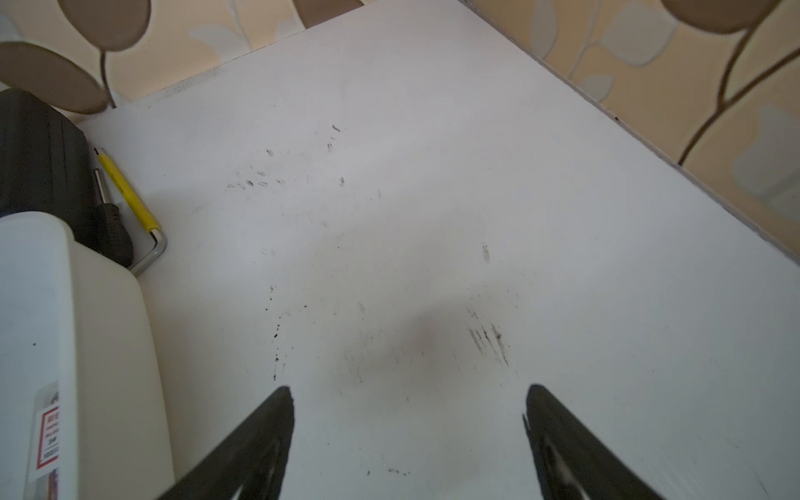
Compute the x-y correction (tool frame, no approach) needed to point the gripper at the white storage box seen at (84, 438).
The gripper is lined up with the white storage box seen at (84, 438) once it moves 142 mm left and 37 mm down.

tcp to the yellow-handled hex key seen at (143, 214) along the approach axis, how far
Measured along the approach axis, the fingertips are short of the yellow-handled hex key seen at (143, 214) by 179 mm.

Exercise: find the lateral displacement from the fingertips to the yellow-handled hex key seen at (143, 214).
The horizontal offset in the image from the tool tip to the yellow-handled hex key seen at (143, 214) is 247 mm left.

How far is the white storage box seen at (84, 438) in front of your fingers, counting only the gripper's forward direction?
Projected onto the approach axis, the distance from the fingertips to the white storage box seen at (84, 438) comes to 11 mm.

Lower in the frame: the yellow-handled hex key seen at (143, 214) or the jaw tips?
In the frame, the jaw tips appear lower than the yellow-handled hex key seen at (143, 214).

